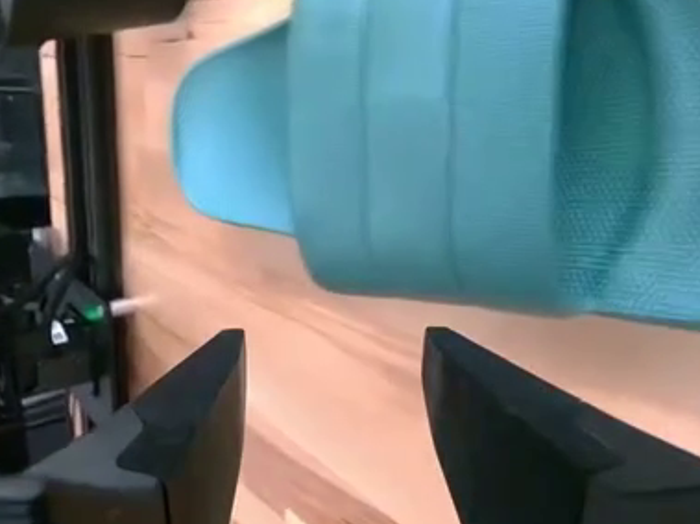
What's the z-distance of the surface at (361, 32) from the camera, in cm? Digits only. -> 15.6
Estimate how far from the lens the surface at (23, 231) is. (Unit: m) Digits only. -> 0.840
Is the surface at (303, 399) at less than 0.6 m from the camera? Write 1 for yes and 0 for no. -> 1
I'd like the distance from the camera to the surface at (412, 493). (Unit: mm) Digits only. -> 256
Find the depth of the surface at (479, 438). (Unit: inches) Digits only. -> 3.3
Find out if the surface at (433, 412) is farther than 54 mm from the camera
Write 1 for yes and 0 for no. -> 1
